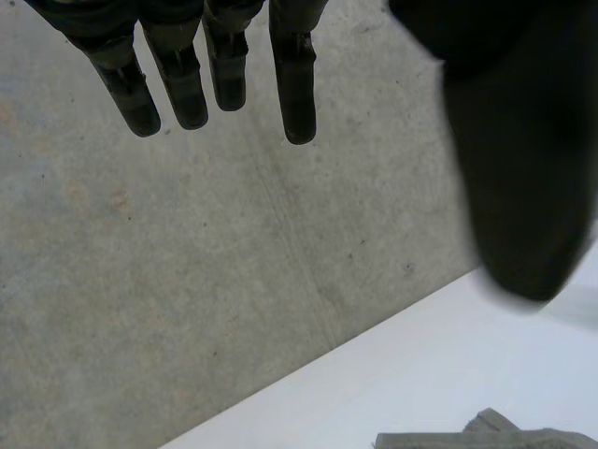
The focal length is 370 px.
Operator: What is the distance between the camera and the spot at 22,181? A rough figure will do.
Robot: 561 mm.
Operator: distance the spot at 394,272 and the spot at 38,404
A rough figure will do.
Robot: 660 mm.
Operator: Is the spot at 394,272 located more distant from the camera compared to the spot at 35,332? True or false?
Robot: True.
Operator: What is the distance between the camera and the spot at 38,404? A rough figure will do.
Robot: 567 mm.
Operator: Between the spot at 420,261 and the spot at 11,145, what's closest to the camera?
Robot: The spot at 11,145.
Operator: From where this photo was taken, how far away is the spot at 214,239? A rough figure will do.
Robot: 649 mm.
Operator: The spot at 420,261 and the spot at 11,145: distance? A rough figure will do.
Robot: 761 mm.
